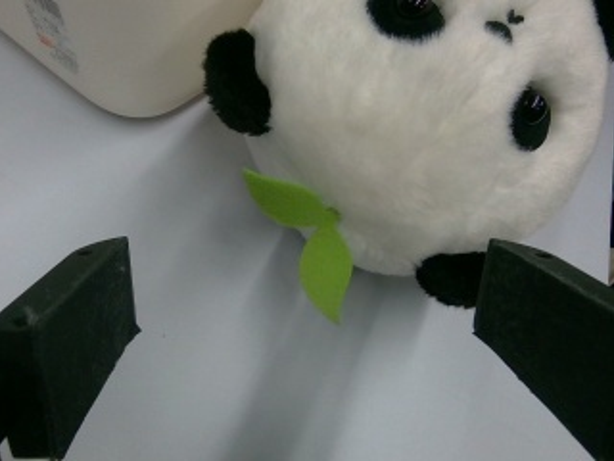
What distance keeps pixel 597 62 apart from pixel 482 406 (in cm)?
13.6

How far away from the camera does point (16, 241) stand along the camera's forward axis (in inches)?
6.45

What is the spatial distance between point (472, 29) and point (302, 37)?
0.164 ft

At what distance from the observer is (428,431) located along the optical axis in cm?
17.1

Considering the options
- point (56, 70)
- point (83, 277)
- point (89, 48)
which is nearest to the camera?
point (83, 277)

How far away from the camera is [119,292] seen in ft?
0.293

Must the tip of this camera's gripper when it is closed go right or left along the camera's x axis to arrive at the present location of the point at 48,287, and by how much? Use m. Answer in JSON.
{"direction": "left", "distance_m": 0.044}

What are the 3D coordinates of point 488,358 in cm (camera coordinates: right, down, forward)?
(8.1, 5.7, 19.4)

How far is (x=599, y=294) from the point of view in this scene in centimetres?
7.7

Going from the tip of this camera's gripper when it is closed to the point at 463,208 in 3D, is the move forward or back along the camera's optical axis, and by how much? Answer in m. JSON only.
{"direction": "forward", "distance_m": 0.025}

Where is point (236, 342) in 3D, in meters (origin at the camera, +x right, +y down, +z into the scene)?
(-0.029, 0.046, 0.168)

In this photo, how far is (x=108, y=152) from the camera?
0.639 ft

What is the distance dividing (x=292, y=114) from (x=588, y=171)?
22.5cm

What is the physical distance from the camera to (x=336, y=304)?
0.146 meters

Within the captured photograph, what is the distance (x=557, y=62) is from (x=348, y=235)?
0.271 feet

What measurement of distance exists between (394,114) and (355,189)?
0.026 metres

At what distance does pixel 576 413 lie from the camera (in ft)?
0.262

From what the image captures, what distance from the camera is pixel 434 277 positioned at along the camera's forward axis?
0.152 m

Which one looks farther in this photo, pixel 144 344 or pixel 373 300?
pixel 373 300

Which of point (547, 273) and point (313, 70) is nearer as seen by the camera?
point (547, 273)

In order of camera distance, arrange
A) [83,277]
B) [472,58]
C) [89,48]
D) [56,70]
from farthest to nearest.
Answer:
[56,70] > [89,48] > [472,58] > [83,277]

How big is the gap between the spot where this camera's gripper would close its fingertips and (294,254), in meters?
0.080

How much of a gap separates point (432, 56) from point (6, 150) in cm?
18.6

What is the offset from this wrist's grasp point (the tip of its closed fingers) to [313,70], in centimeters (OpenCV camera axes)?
(0.3, -5.8, 1.7)

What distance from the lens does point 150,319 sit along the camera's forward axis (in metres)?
0.164

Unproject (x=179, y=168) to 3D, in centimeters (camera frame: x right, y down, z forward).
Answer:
(-6.3, -3.1, 20.0)

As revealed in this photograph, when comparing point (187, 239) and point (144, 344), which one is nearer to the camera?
point (144, 344)
